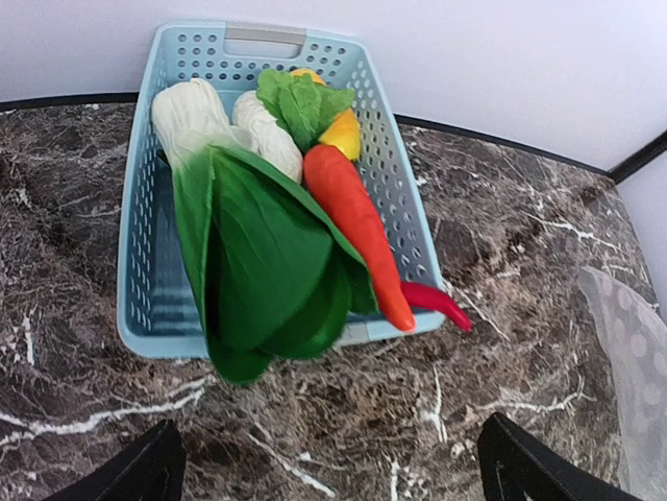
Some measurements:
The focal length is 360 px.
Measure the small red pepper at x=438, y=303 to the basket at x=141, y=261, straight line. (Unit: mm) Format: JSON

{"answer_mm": 200}

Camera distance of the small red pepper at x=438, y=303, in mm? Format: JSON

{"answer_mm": 227}

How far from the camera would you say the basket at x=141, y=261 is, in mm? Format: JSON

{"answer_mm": 218}

